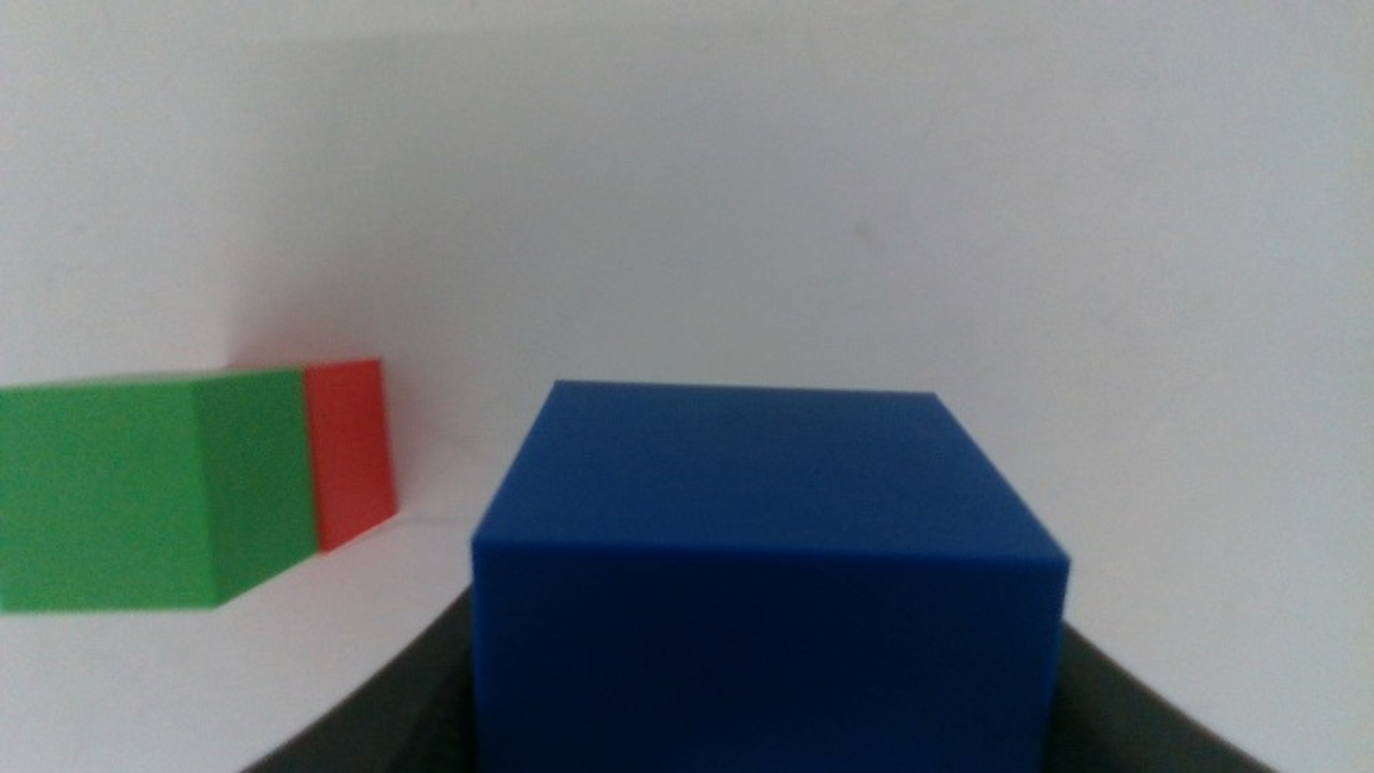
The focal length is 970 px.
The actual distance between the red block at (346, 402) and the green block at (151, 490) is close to 3 inches.
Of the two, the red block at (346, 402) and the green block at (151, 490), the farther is the red block.
